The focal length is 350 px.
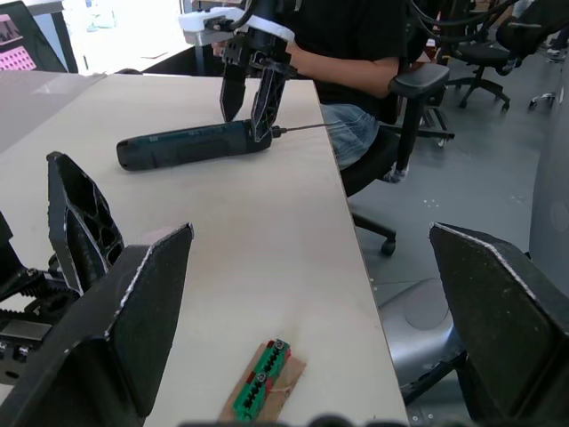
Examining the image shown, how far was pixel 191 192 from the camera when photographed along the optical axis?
353 millimetres

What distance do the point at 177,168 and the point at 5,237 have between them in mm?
238

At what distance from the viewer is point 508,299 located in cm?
6.8

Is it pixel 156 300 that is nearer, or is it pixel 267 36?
pixel 156 300

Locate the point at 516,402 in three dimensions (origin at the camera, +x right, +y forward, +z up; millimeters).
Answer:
(45, 67, -37)

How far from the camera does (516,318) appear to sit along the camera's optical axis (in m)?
0.066

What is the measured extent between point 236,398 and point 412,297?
0.924 feet

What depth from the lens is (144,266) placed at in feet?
0.233

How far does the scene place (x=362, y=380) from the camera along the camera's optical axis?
0.201m

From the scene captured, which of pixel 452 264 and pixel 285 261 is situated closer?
pixel 452 264

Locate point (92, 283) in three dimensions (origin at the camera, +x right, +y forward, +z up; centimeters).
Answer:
(-7.7, 13.9, -2.9)

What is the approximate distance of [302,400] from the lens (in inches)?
7.49

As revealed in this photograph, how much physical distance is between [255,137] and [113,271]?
1.124 feet

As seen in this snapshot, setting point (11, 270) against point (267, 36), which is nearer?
point (11, 270)

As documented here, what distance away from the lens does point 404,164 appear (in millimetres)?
930

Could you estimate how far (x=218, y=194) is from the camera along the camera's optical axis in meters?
0.351

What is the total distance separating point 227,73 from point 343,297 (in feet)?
0.901

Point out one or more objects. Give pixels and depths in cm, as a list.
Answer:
- seated person [355, 53]: 89.7 cm
